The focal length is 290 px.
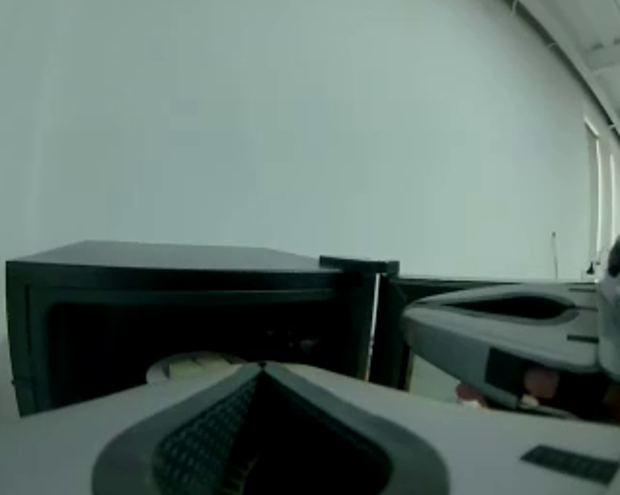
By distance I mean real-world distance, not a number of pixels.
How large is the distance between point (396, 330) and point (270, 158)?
61.1cm

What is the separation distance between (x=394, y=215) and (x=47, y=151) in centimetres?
102.8

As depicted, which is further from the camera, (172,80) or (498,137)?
(498,137)

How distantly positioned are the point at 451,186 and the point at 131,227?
1.15 metres

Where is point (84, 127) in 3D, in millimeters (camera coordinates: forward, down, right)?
(527, -276, -517)

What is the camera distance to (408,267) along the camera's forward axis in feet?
3.49

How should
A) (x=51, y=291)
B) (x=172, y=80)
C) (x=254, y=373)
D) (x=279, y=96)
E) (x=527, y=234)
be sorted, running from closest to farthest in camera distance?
(x=254, y=373) < (x=51, y=291) < (x=172, y=80) < (x=279, y=96) < (x=527, y=234)

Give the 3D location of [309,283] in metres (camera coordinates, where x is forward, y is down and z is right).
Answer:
(0.300, 0.037, -0.001)

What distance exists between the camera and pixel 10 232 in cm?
45.8

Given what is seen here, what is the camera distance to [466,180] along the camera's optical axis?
1199mm

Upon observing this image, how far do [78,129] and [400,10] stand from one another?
123.2cm

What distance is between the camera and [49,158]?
0.49m

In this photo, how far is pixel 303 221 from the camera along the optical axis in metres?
0.84

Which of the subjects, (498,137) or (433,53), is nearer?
(433,53)

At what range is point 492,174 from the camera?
1.30 meters

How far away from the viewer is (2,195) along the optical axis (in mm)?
439

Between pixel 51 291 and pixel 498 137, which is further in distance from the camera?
pixel 498 137

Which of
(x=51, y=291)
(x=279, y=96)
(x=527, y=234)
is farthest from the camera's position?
(x=527, y=234)

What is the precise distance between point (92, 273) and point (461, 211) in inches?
50.93

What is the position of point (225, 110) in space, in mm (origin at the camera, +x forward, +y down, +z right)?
(694, -360, -215)

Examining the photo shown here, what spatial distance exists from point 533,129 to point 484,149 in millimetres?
673

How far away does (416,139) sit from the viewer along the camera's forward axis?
1.03m

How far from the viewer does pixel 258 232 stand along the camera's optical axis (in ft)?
2.54
